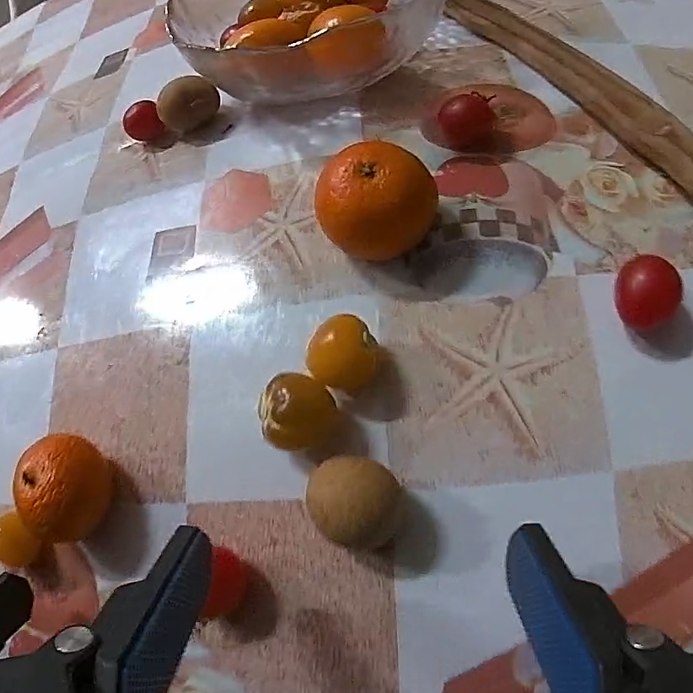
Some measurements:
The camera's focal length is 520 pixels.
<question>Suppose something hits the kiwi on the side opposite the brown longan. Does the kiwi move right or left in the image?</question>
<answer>Right</answer>
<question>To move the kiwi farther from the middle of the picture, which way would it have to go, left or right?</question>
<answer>Left</answer>
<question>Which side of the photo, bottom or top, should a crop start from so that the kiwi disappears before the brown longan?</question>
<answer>Top</answer>
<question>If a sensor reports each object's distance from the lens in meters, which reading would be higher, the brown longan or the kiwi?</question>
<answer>The kiwi</answer>
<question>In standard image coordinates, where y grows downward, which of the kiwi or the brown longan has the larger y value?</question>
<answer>The brown longan</answer>
